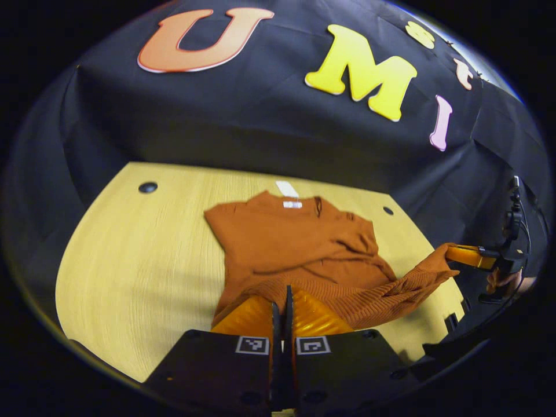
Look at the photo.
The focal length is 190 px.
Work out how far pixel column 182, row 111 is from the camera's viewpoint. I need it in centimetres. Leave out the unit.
35
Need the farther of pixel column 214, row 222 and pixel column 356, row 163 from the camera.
pixel column 356, row 163
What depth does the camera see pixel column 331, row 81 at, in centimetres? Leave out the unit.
36
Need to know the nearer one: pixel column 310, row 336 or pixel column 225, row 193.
pixel column 310, row 336
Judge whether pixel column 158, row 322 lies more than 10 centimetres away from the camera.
Yes
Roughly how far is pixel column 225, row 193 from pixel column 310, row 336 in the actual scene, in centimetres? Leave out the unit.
43
